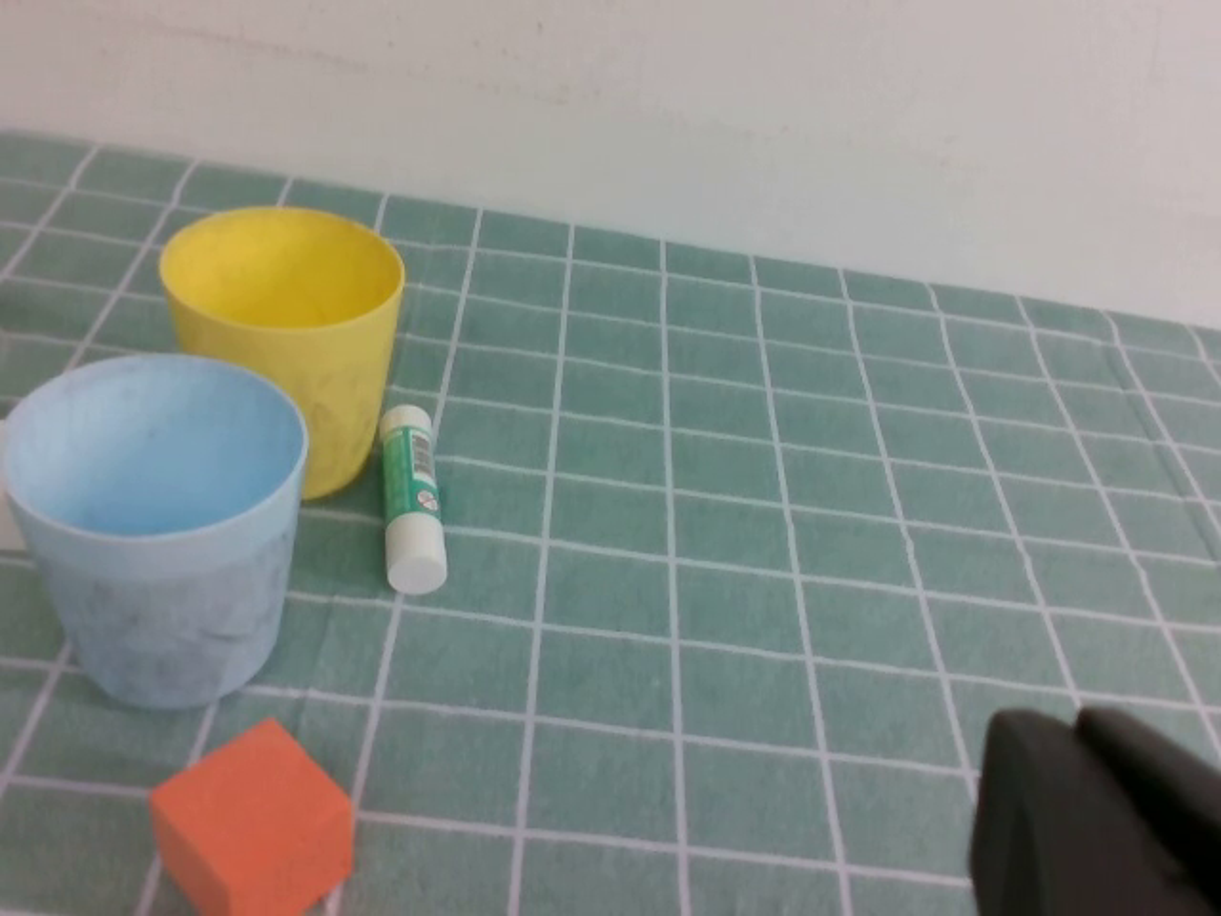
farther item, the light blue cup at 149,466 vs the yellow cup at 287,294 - The yellow cup.
